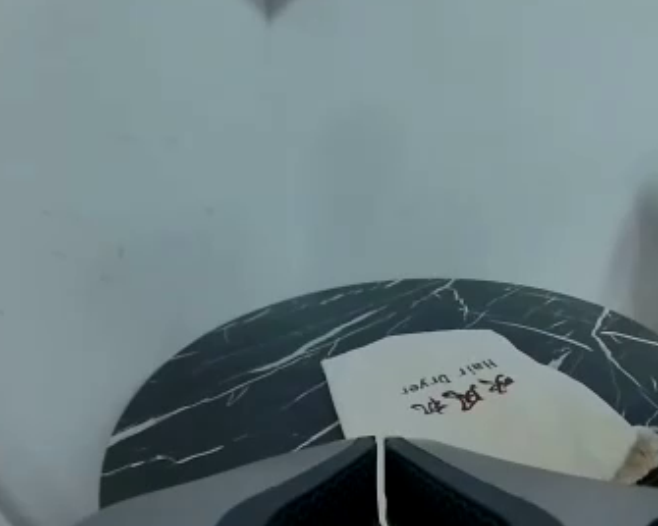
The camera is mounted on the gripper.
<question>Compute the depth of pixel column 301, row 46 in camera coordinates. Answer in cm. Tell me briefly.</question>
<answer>88.8 cm or so.</answer>
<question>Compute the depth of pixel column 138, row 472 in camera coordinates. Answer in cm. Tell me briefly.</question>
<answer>23.3 cm or so.</answer>
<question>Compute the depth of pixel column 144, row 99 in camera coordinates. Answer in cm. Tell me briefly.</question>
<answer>45.8 cm or so.</answer>
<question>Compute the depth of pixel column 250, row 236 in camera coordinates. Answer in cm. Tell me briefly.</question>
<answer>77.5 cm or so.</answer>
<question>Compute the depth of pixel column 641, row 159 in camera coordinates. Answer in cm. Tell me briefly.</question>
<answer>64.2 cm or so.</answer>
